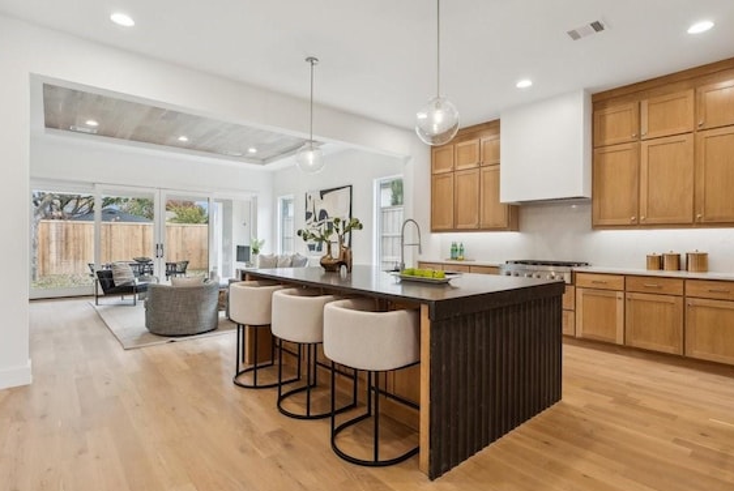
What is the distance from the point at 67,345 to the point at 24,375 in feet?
4.35

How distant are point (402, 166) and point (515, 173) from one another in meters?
1.80

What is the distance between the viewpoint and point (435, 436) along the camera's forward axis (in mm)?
1994

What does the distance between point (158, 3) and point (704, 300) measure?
5.17 meters

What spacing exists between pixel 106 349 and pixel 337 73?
379 cm

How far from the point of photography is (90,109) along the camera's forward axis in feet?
18.6

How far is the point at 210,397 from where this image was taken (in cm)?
294

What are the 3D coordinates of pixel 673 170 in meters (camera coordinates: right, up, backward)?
(3.08, 0.75, -4.08)

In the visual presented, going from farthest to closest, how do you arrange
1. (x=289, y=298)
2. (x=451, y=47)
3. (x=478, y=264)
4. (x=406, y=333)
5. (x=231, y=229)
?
(x=231, y=229)
(x=478, y=264)
(x=451, y=47)
(x=289, y=298)
(x=406, y=333)

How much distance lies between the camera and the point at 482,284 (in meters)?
2.59

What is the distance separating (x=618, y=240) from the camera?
185 inches

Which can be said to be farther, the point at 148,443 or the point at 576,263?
the point at 576,263

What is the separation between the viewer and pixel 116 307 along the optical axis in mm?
6708

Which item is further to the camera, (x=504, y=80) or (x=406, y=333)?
(x=504, y=80)

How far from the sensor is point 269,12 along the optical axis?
314 centimetres

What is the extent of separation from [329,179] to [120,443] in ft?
21.6

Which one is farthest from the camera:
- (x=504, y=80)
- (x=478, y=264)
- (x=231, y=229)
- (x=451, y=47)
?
(x=231, y=229)

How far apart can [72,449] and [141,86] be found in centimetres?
312

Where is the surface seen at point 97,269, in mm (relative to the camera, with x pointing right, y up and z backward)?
(-5035, -458, -7444)

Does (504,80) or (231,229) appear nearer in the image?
(504,80)

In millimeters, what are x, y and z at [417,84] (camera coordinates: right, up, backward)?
(548, 1756, -4442)

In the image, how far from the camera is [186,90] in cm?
405

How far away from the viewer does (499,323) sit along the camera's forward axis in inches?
92.0
